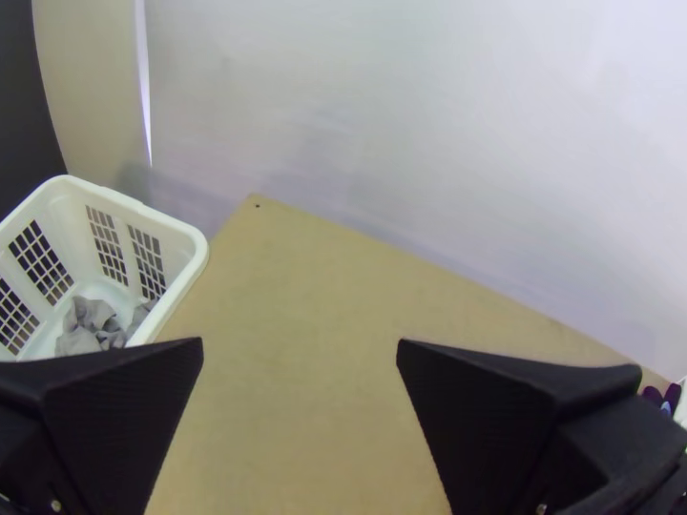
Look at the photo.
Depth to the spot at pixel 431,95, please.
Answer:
44.9 cm.
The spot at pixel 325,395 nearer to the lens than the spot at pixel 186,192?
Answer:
yes
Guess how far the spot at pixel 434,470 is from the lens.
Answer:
31.0 cm, roughly.
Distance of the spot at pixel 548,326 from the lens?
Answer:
50.3 cm.
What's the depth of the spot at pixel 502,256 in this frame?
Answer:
59.8 cm.
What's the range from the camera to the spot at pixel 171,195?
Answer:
The depth is 79.2 cm.
